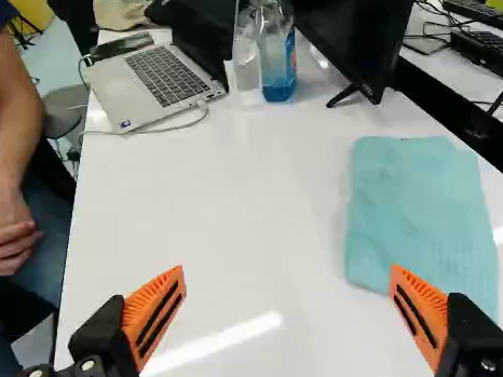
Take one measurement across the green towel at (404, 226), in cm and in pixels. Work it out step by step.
Real size: about 17.0 cm
Opposite edges: (345, 225), (492, 228)
Apparent size = sqrt((492 - 345)^2 + (228 - 225)^2) = 147 px
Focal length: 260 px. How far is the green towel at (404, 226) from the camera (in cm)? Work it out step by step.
Depth = focal length * real size / apparent size = 260 * 17.0 / 147 = 30.1 cm
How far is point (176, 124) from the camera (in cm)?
48.2
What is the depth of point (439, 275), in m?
0.277
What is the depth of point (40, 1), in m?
2.886
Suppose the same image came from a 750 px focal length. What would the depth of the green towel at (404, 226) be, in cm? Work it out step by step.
Depth = focal length * real size / apparent size = 750 * 17.0 / 147 = 86.7 cm
